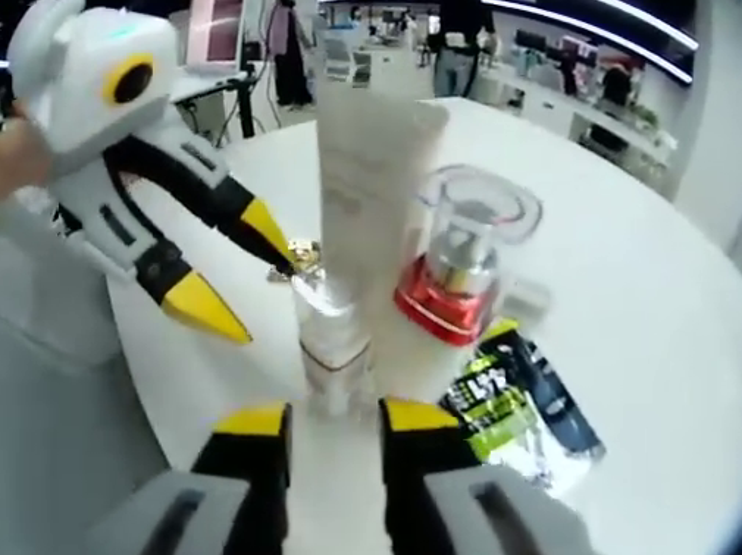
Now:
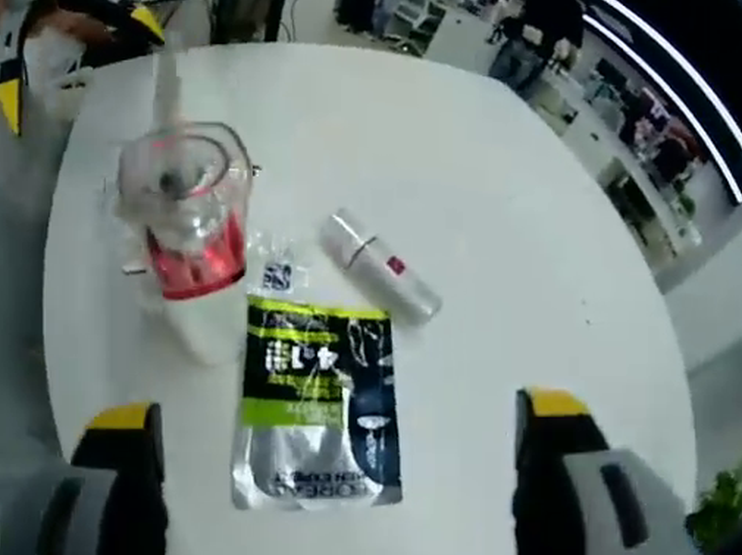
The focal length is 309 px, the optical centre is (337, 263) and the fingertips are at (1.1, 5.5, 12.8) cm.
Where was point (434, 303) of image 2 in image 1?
[545, 294]
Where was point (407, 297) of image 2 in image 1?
[526, 299]
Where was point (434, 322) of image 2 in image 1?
[548, 310]
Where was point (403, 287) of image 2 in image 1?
[519, 292]
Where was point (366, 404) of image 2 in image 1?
[542, 396]
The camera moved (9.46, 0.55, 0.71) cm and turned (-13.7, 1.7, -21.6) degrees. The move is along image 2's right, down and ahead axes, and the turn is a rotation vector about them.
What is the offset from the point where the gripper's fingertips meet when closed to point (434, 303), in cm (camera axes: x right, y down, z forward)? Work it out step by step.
In image 1: (545, 294)
Lens distortion: too large to triangulate
Estimated depth ~ 24.2 cm
Right of the camera ~ 7.9 cm
Down from the camera ~ 3.2 cm
Offset = (right, down, depth) - fingertips = (7.9, 3.2, 24.2) - (1.1, 5.5, 12.8) = (6.8, -2.3, 11.4) cm
Is that point where the fingertips would close? no
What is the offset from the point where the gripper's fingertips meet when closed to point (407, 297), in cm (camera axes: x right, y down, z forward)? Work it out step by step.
In image 1: (526, 299)
Lens distortion: too large to triangulate
Estimated depth ~ 24.1 cm
Right of the camera = (x - centre x) * depth / focal length = (407 - 337) * 24.1 / 309 = 5.5 cm
Down from the camera = (y - centre y) * depth / focal length = (297 - 263) * 24.1 / 309 = 2.7 cm
Offset = (right, down, depth) - fingertips = (5.5, 2.7, 24.1) - (1.1, 5.5, 12.8) = (4.4, -2.8, 11.3) cm
Is that point where the fingertips would close? no
